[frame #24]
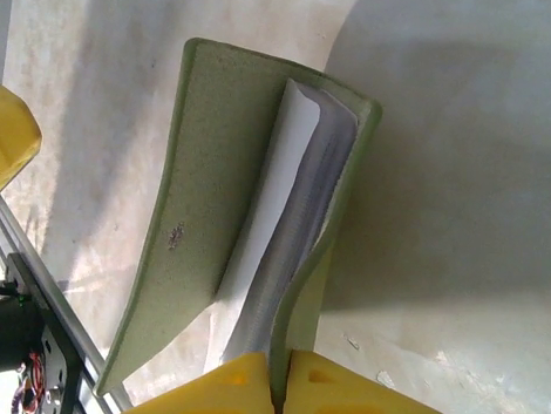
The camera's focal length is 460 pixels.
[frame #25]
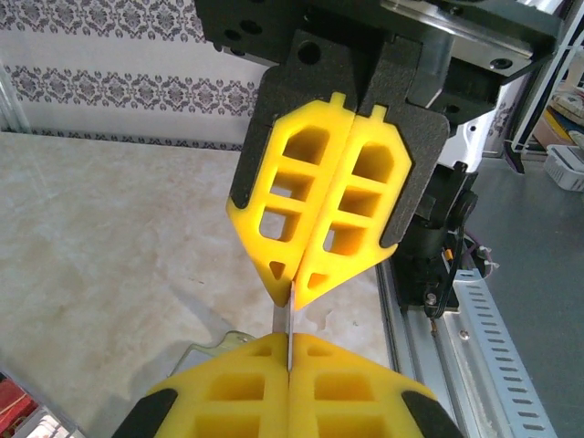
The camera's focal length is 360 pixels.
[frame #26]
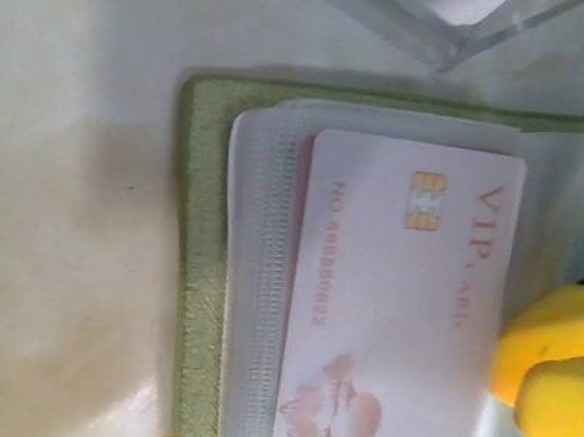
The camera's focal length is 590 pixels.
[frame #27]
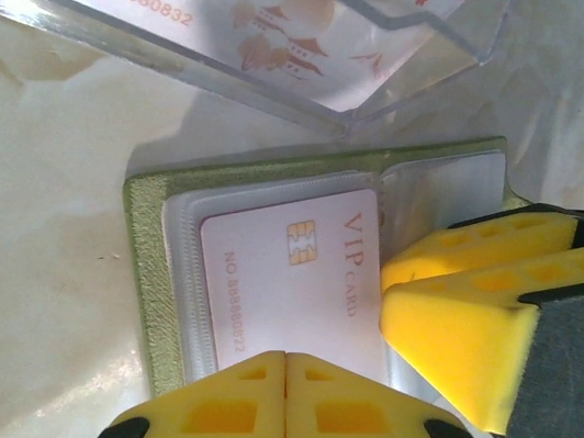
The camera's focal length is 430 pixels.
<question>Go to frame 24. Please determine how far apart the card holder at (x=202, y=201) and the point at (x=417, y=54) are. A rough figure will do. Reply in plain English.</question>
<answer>Approximately 8 cm.</answer>
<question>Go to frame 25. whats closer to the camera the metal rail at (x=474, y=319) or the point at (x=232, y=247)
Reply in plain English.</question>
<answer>That would be the metal rail at (x=474, y=319).</answer>
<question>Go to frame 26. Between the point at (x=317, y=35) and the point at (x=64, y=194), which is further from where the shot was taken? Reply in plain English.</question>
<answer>I'd go with the point at (x=317, y=35).</answer>
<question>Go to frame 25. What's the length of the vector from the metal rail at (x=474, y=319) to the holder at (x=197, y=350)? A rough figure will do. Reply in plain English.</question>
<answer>Roughly 31 cm.</answer>
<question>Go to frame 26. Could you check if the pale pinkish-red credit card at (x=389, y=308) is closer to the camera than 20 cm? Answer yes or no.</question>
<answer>yes</answer>
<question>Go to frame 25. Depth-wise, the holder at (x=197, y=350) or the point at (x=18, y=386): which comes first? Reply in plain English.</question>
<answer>The point at (x=18, y=386) is closer.</answer>
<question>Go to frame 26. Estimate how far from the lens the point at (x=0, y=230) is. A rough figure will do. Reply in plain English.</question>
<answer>I'd say 9 cm.</answer>
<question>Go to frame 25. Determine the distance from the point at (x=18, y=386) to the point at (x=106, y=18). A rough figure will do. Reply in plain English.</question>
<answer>That's roughly 61 cm.</answer>
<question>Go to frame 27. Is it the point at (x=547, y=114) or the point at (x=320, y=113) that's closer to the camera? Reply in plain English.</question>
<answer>The point at (x=320, y=113) is closer to the camera.</answer>
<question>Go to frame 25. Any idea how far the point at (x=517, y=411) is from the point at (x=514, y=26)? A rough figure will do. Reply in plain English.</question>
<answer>The distance is about 37 cm.</answer>
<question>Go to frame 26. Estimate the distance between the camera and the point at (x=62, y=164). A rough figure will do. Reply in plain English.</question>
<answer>Close to 9 cm.</answer>
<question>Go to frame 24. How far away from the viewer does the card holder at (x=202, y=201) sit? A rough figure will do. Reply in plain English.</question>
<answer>14 cm or so.</answer>
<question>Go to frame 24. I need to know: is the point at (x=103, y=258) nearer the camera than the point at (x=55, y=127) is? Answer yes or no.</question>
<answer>yes</answer>
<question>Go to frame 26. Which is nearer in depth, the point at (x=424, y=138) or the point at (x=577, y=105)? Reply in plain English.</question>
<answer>Should be the point at (x=424, y=138).</answer>
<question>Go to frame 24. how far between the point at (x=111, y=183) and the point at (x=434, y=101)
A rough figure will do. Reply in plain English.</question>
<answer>It's about 23 cm.</answer>
